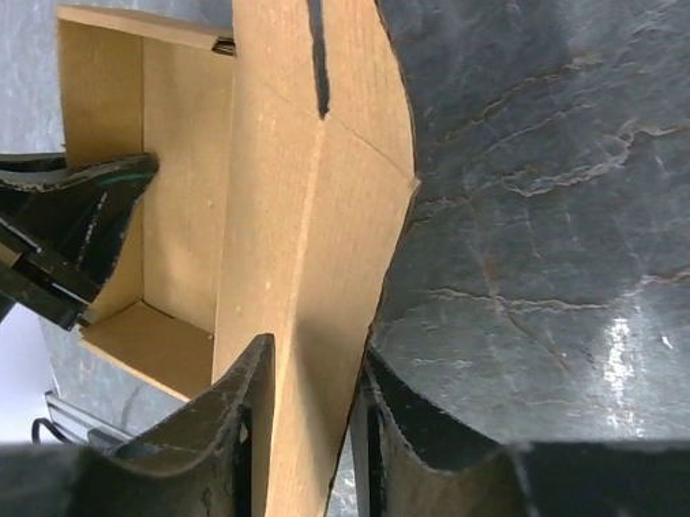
| nearest pick (point (536, 37), point (134, 133)) | point (536, 37) |
| point (663, 179) depth from viewpoint | 15 cm |
| camera range to point (139, 242) | 32 cm |
